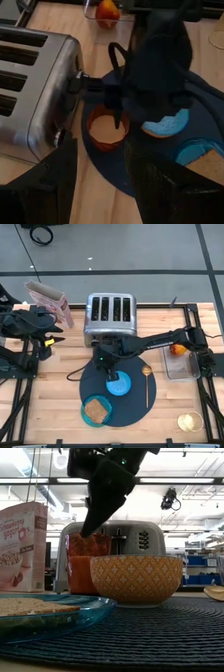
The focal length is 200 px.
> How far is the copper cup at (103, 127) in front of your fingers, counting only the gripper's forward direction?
307 millimeters
